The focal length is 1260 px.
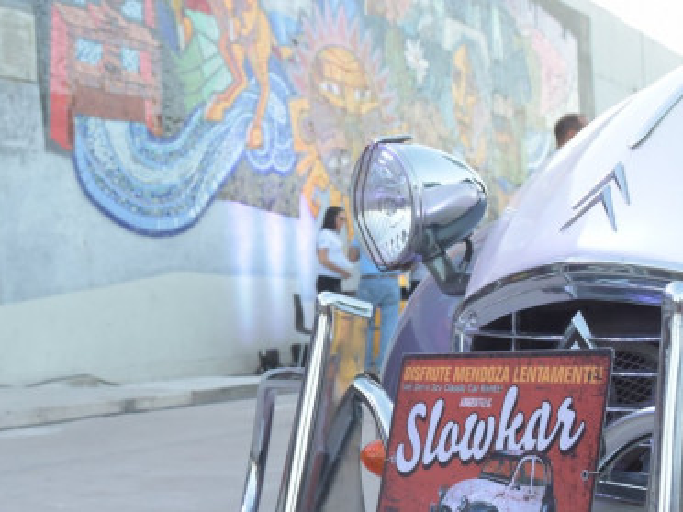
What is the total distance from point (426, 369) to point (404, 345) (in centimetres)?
63

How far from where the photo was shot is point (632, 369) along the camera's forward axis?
6.58ft

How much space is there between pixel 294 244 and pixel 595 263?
1280cm

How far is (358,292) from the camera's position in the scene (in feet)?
38.8

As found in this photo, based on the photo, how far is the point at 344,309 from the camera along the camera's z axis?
7.50 ft

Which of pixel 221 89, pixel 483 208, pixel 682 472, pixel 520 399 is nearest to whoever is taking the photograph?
pixel 682 472

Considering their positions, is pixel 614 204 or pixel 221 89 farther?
pixel 221 89

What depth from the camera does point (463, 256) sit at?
8.64 feet

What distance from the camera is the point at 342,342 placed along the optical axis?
7.42 ft

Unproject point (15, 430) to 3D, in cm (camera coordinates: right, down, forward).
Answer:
(-223, 120, 844)

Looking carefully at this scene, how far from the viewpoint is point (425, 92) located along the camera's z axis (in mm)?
18439

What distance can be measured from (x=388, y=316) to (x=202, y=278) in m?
2.37

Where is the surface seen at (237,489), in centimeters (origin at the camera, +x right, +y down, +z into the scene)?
(-49, 110, 593)

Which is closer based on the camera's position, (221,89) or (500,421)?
(500,421)

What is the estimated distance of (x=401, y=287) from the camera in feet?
38.3

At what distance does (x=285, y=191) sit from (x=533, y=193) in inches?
480

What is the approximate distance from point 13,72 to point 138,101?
1.70 m

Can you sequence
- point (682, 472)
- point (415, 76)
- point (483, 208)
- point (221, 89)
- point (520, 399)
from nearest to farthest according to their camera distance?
point (682, 472) → point (520, 399) → point (483, 208) → point (221, 89) → point (415, 76)

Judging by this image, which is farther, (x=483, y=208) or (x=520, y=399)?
(x=483, y=208)

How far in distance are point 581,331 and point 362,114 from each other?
1469 cm

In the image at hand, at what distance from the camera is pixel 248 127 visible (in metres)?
14.0

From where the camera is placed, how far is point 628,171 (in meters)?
2.13

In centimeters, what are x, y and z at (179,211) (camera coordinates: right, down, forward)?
(-165, -45, 1273)
